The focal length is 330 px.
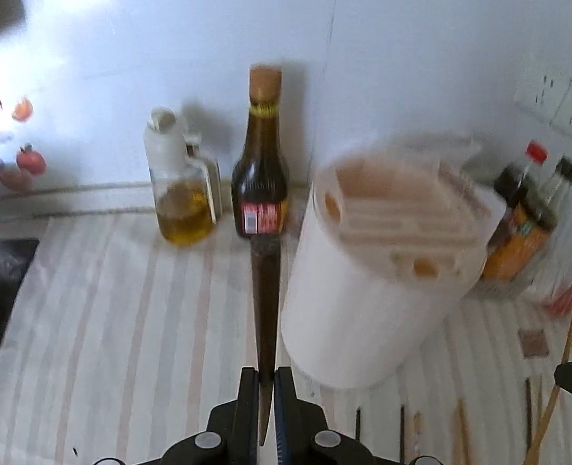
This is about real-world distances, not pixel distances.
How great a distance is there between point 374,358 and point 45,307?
41.8 centimetres

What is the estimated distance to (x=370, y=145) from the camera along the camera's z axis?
420 mm

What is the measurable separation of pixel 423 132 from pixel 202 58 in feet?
0.958

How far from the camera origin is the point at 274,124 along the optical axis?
13.43 inches

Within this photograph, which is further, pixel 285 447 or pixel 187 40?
pixel 187 40

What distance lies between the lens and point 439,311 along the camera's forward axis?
211 mm

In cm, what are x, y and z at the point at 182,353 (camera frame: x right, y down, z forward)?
(-11.7, 13.4, 33.5)

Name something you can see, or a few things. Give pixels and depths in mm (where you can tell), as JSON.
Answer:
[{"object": "holder", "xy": [371, 282], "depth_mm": 192}, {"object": "dark sauce bottle", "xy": [260, 165], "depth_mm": 367}, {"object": "striped mat", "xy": [113, 313], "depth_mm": 357}, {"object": "dark brown chopstick", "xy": [265, 303]}, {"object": "bottles", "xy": [524, 218], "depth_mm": 345}]

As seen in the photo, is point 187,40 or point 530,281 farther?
point 530,281

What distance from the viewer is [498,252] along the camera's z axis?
39.5 centimetres

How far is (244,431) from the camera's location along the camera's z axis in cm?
7.5

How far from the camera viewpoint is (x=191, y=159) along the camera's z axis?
1.126 feet

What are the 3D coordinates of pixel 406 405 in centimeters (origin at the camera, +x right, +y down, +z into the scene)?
(14.3, 19.1, 31.7)

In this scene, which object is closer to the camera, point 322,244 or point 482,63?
point 322,244

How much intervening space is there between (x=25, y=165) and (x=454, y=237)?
1.913 feet

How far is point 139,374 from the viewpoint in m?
0.311

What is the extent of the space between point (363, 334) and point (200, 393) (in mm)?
193

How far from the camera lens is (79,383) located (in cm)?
29.0
